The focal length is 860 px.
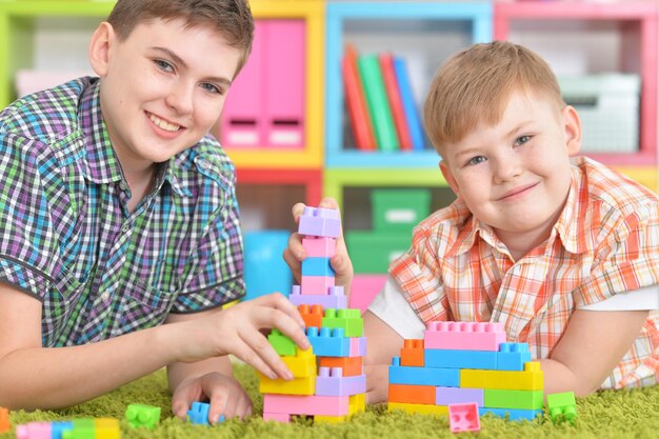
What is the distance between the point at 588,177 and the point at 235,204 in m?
0.56

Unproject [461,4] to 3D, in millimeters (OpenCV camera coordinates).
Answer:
(379, -616, 2482)

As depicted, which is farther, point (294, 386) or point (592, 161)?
point (592, 161)

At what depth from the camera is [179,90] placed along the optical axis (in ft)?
3.87

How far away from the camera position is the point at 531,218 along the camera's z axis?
1256mm

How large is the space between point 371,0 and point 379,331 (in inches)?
62.3

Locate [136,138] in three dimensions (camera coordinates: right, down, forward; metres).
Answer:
(-0.27, -0.11, 1.20)

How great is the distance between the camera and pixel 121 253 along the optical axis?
1236 mm

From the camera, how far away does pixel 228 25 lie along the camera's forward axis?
118 centimetres

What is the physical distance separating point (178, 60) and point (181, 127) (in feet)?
0.33

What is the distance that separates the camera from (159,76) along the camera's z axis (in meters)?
1.18

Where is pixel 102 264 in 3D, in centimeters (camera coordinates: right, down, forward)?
(-32, 6, 123)

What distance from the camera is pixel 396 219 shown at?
2514 millimetres

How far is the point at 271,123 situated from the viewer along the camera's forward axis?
251 centimetres

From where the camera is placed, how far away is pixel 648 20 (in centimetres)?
249

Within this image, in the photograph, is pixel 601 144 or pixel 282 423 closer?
pixel 282 423

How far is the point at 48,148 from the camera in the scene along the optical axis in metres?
1.13

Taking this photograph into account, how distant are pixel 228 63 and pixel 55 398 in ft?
1.65

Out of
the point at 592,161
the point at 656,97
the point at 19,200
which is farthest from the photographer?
the point at 656,97

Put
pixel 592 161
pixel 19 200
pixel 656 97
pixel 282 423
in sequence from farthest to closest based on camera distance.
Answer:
1. pixel 656 97
2. pixel 592 161
3. pixel 19 200
4. pixel 282 423

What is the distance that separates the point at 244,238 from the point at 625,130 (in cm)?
114

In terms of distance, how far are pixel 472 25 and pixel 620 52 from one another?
0.55m

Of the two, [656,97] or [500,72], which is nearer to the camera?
[500,72]
